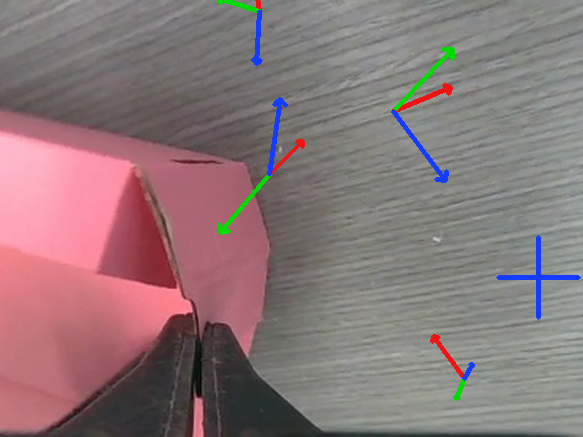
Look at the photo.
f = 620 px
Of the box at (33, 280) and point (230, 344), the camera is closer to point (230, 344).
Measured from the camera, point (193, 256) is 14 cm away.
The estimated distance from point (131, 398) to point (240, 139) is 12 cm.
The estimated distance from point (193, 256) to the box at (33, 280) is 11 cm.
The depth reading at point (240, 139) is 19 cm.
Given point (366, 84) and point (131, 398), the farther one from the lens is point (366, 84).
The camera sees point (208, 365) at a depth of 11 cm.
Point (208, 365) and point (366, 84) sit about 10 cm from each other.
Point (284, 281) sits 20 cm from the camera.
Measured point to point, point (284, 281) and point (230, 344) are 8 cm apart.
